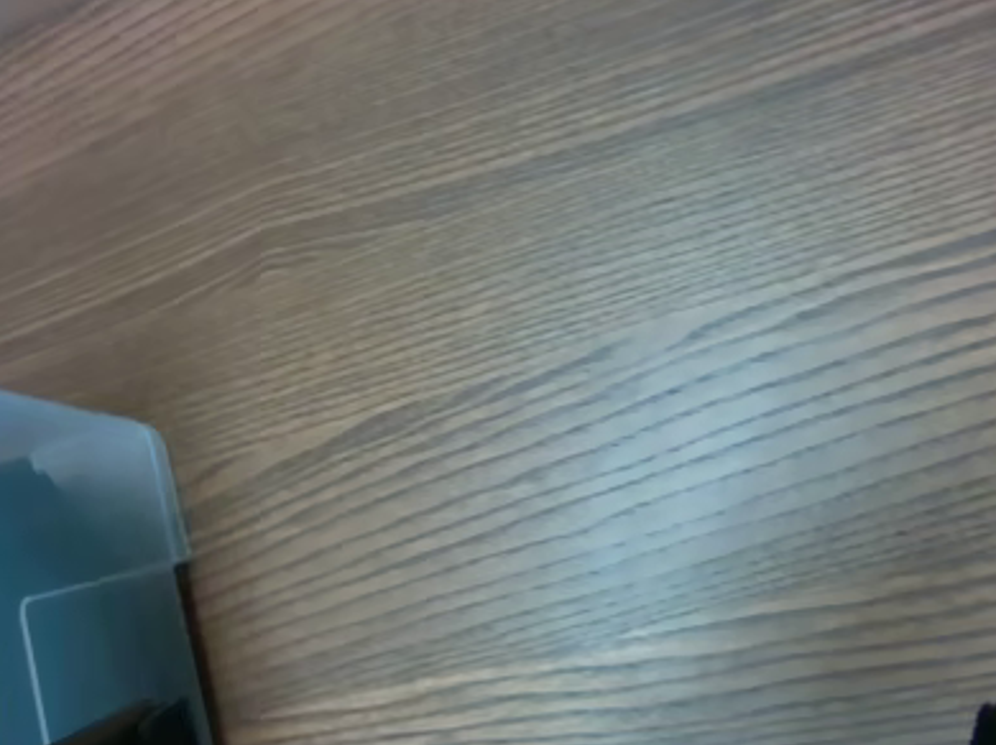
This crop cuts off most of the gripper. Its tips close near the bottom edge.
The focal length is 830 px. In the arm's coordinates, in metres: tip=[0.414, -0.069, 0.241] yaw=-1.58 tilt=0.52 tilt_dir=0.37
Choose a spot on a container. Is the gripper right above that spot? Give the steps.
Container: at (24, 480)
Where the gripper would land: (712, 553)
Offset right in the image ~ -0.251 m
Offset up in the image ~ 0.029 m
Image right, in the arm's axes = (cos(yaw), sin(yaw)) = (cos(-1.58), sin(-1.58)) = (-0.009, -1.000)
Image up, in the arm's axes = (-sin(yaw), cos(yaw)) = (1.000, -0.009)
Move = offset right * image right + offset up * image up = -0.251 * (-0.009, -1.000) + 0.029 * (1.000, -0.009) = (0.031, 0.251) m
Goal = tip + move = (0.414, -0.069) + (0.031, 0.251) = (0.445, 0.182) m
Distance to move = sqrt(0.031**2 + 0.251**2) = 0.253 m
Lined up (within 0.02 m)? 0.253 >= 0.02, so no
